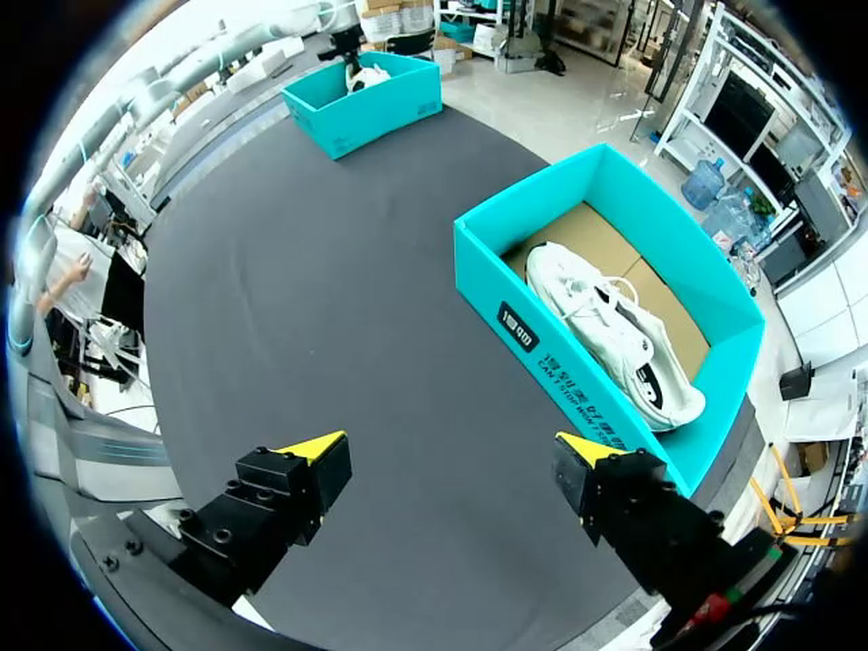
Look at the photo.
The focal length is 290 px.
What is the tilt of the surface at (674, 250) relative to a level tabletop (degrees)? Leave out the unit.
89
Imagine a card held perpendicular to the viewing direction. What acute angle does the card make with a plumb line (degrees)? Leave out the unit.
70
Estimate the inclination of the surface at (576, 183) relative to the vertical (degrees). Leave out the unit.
1
